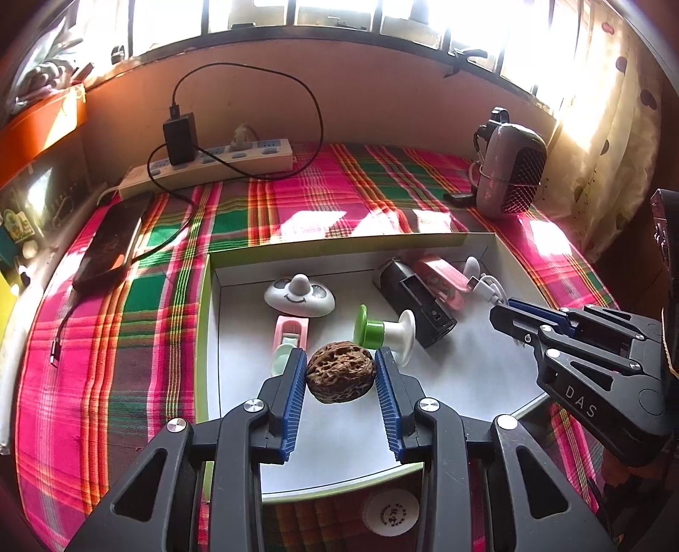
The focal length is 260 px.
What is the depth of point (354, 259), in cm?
19.1
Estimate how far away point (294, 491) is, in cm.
10.2
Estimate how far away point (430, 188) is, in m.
0.333
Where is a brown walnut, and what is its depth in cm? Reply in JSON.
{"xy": [340, 370], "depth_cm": 10.4}
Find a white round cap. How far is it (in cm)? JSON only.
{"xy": [392, 510], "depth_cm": 8.6}
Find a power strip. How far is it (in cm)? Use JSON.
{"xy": [267, 156], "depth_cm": 29.3}
